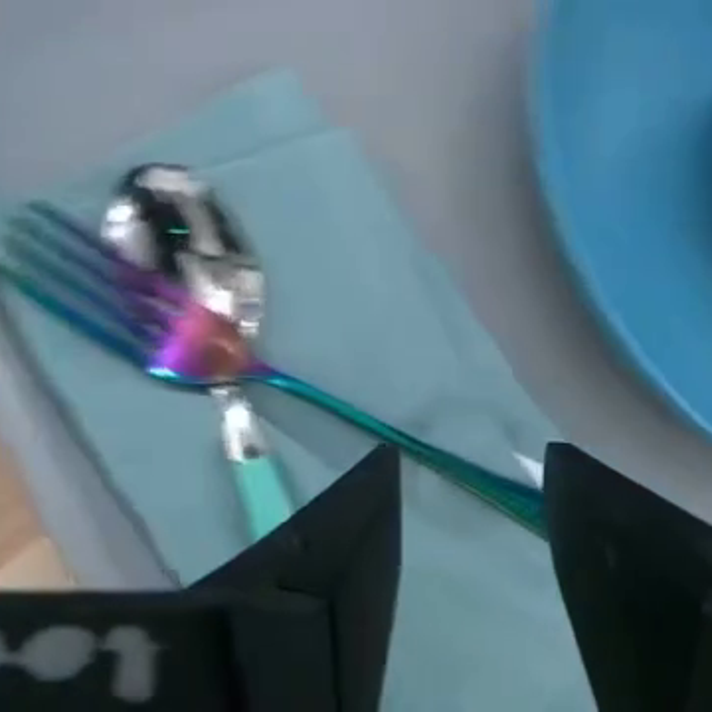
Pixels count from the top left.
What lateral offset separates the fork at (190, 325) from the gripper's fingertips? 7.5cm to the left.
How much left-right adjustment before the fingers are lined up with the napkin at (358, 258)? Roughly 3.0cm to the left.
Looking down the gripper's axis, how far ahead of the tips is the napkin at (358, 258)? The napkin at (358, 258): 10.6cm.
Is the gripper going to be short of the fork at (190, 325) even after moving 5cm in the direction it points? yes
